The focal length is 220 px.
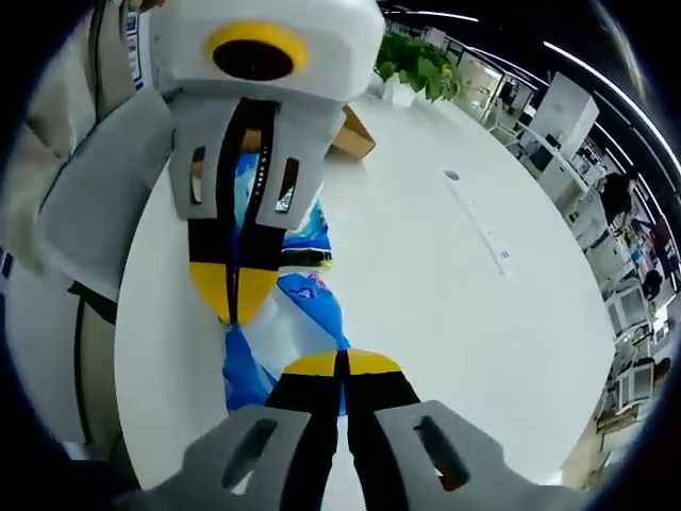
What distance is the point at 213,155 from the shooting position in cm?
7.9

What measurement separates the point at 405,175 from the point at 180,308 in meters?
0.415

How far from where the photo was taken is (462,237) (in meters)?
0.326

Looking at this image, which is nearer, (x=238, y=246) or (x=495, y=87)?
(x=238, y=246)

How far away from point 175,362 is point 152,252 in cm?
15.2

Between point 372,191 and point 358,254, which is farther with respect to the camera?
point 372,191

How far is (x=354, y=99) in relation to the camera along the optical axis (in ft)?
2.036

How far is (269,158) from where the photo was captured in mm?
91

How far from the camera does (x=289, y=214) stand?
0.336 ft

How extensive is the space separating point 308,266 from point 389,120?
52.2 centimetres

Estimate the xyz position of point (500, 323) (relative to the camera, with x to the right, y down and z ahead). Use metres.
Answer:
(0.226, 0.101, 0.248)

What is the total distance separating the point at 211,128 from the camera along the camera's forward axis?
72 millimetres

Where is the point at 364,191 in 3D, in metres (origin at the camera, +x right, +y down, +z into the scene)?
(0.036, -0.096, 0.345)

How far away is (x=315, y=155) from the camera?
9.5cm

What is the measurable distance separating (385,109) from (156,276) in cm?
73.5

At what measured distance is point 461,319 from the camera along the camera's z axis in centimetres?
24.4

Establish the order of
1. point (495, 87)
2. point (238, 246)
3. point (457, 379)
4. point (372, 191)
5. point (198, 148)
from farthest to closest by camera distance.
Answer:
point (495, 87) > point (372, 191) > point (457, 379) > point (238, 246) > point (198, 148)
